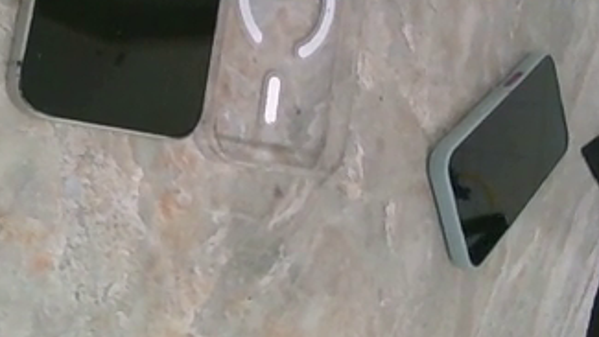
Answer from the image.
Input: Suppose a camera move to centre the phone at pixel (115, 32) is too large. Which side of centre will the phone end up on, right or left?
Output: right
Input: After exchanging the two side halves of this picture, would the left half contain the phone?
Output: no
